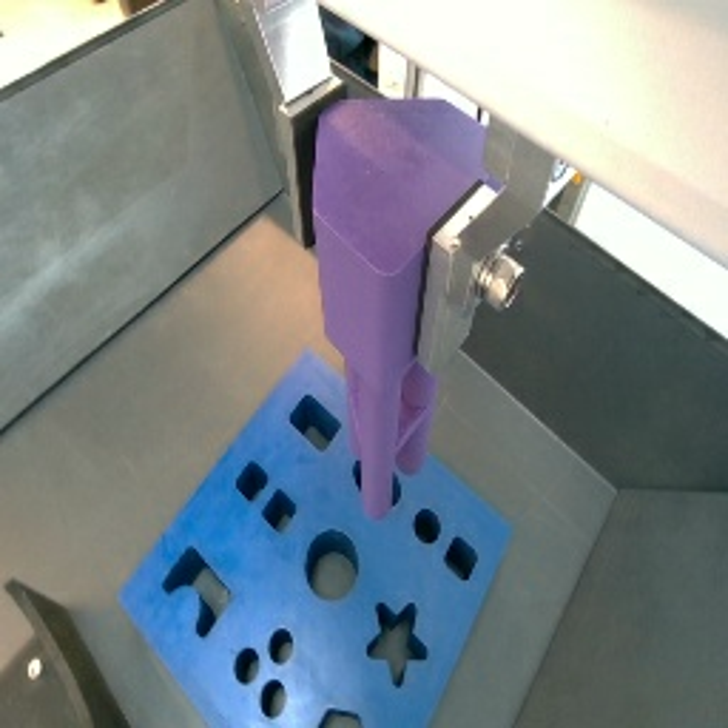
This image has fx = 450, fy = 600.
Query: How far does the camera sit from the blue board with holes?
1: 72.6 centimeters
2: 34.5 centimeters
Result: 2
